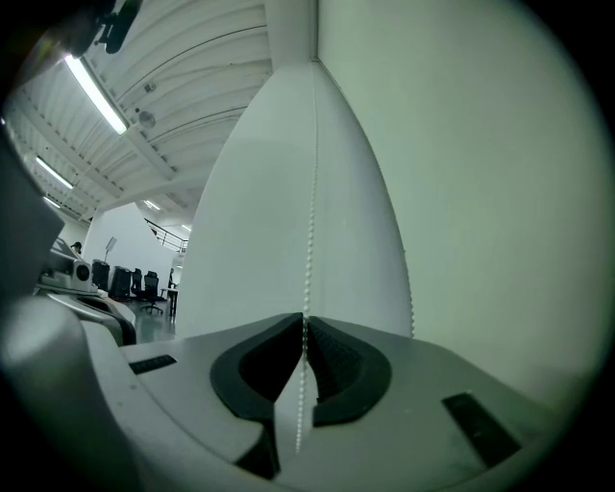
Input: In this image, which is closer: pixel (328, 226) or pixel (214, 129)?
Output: pixel (328, 226)
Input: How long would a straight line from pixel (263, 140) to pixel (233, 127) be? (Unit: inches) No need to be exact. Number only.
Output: 60
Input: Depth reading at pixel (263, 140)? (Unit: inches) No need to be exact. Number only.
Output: 8
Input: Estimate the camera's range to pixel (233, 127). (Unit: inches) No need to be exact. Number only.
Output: 44
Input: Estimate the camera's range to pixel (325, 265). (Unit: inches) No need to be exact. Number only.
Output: 5
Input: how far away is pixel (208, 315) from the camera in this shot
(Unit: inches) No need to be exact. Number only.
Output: 5
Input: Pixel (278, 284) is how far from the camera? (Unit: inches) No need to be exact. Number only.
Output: 5
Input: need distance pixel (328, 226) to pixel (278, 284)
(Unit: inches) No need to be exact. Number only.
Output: 3
